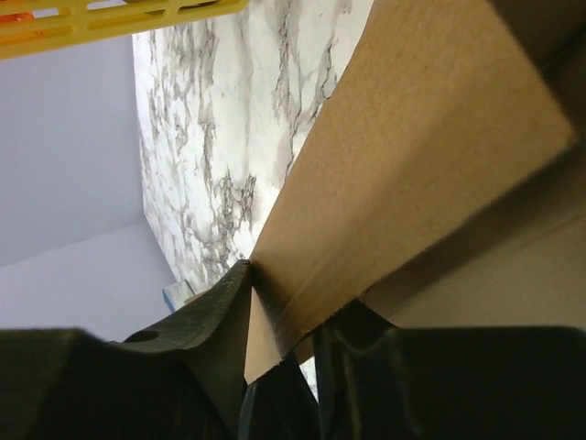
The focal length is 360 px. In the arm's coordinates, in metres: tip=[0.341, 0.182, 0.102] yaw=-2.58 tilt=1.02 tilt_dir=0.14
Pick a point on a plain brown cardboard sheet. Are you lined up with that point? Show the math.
Plain brown cardboard sheet: at (361, 174)
Going straight down, the gripper lands at: (417, 212)
Gap right in the image ≈ 0.041 m (measured parallel to the ground, though from here the point appears left of the landing spot)
Gap up in the image ≈ 0.054 m
Image right, in the arm's axes = (cos(yaw), sin(yaw)) = (cos(-2.58), sin(-2.58)) = (-0.846, -0.533)
Image up, in the arm's axes = (-sin(yaw), cos(yaw)) = (0.533, -0.846)
Move = gap right × image right + gap up × image up = 0.041 × (-0.846, -0.533) + 0.054 × (0.533, -0.846) = (-0.006, -0.068) m
Goal = tip + move = (0.341, 0.182) + (-0.006, -0.068) = (0.335, 0.114) m
Length of the move = √((-0.006)² + (-0.068)²) = 0.068 m
Lined up (within 0.02 m)? 0.068 ≥ 0.02, so no
